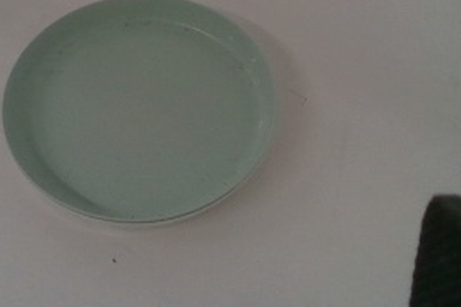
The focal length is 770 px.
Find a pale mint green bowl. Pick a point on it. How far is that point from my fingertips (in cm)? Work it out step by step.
Where the fingertips would meet: pixel (182, 254), depth: about 11.9 cm
Pale mint green bowl: pixel (143, 105), depth: about 54.3 cm
Ahead = object depth - fingertip depth = 54.3 - 11.9 = 42.4 cm
Right of the fingertips: about -0.4 cm
Down from the fingertips: about 0.9 cm
Distance = sqrt(ahead^2 + right^2 + down^2) = sqrt(42.4^2 + (-0.4)^2 + 0.9^2) = 42.4 cm
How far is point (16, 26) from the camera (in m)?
0.60
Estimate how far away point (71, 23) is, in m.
0.58
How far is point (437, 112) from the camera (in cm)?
53.9
